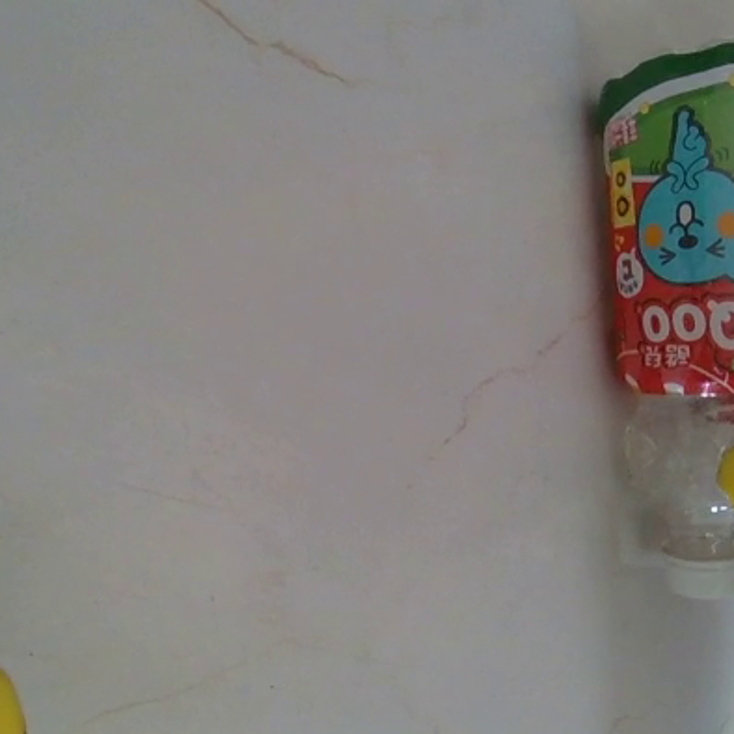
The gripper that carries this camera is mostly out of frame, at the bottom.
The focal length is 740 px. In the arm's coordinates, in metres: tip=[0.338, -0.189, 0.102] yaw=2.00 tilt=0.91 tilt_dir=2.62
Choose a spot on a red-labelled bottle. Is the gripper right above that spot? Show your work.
Red-labelled bottle: at (682, 265)
Where the gripper would land: (87, 608)
Gap right in the picture ~ 0.192 m
Gap up in the picture ~ 0.097 m
Picture right, in the arm's axes = (cos(yaw), sin(yaw)) = (cos(2.00), sin(2.00)) = (-0.416, 0.909)
Picture up, in the arm's axes = (-sin(yaw), cos(yaw)) = (-0.909, -0.416)
Move = gap right * picture right + gap up * picture up = 0.192 * (-0.416, 0.909) + 0.097 * (-0.909, -0.416) = (-0.168, 0.134) m
Goal = tip + move = (0.338, -0.189) + (-0.168, 0.134) = (0.170, -0.055) m
Distance to move = sqrt((-0.168)**2 + 0.134**2) = 0.215 m
Lined up (within 0.02 m)? 0.215 >= 0.02, so no
